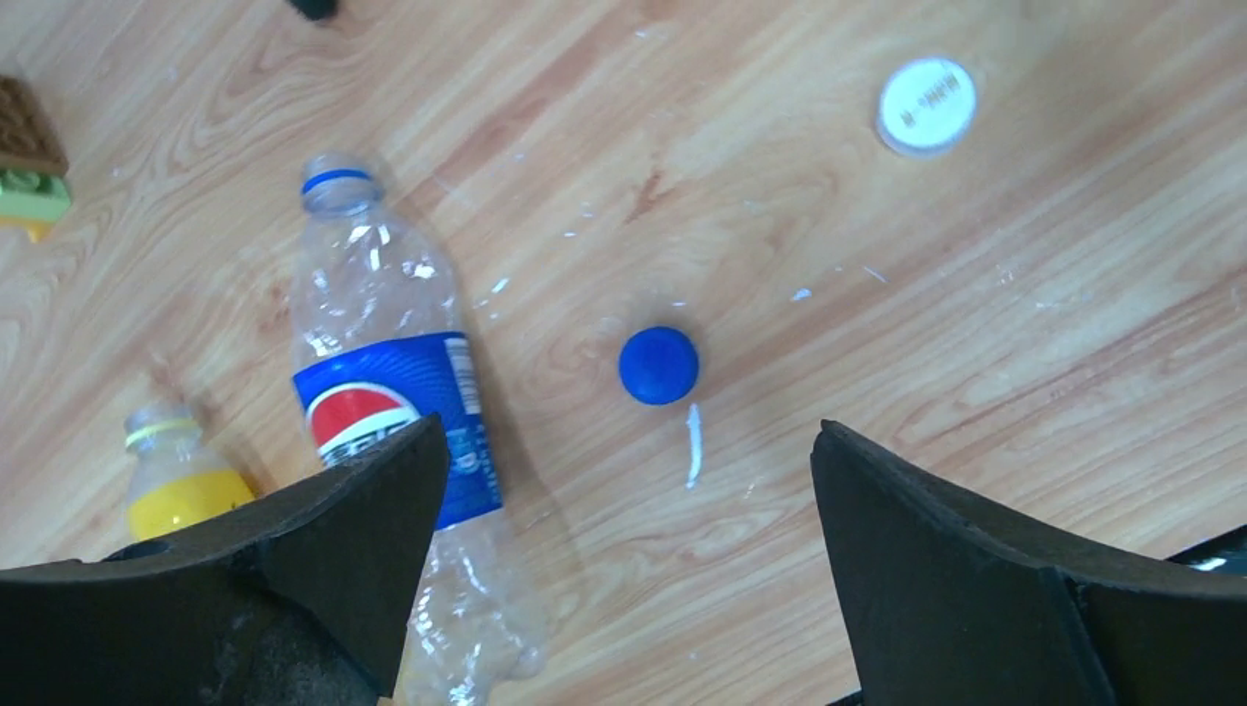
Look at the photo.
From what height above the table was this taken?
~24.4 centimeters.

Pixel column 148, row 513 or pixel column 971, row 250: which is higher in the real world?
Pixel column 148, row 513.

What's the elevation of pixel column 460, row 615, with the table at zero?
~1.5 centimeters.

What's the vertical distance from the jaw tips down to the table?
~10.4 centimeters.

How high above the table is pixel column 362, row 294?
~2.9 centimeters.

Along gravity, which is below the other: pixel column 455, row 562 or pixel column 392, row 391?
Pixel column 455, row 562.

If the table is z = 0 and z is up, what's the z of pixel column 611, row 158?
~0.0 centimeters.

